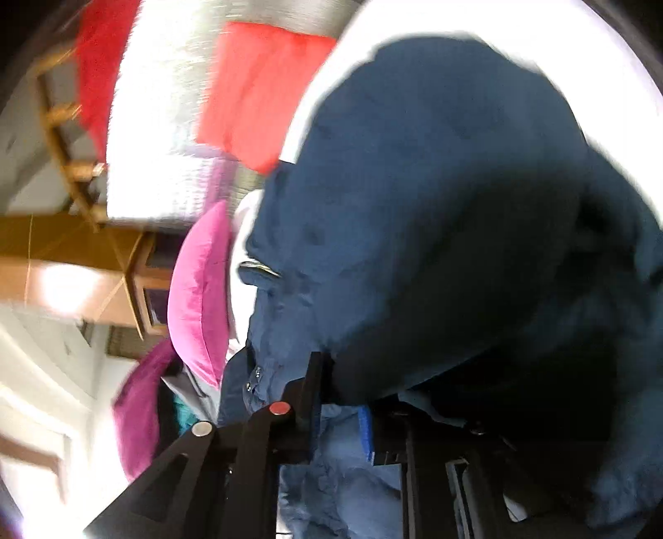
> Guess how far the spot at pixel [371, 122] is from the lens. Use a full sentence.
The image puts the spot at pixel [371, 122] at a depth of 4.4 in.
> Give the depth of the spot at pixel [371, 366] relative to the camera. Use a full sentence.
The estimated depth of the spot at pixel [371, 366] from the camera is 3.6 in.
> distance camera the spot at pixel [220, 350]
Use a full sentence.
Along the camera's viewing axis, the spot at pixel [220, 350] is 20.4 in out.
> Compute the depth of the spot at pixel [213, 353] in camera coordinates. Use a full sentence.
The spot at pixel [213, 353] has a depth from the camera of 19.7 in.
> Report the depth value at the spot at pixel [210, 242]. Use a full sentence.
The camera sees the spot at pixel [210, 242] at a depth of 17.2 in.
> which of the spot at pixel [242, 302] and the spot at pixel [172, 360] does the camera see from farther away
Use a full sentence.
Of the spot at pixel [242, 302] and the spot at pixel [172, 360], the more distant from the viewpoint is the spot at pixel [172, 360].
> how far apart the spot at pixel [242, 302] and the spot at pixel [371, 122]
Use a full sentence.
The distance separating the spot at pixel [242, 302] and the spot at pixel [371, 122] is roughly 18.7 in.
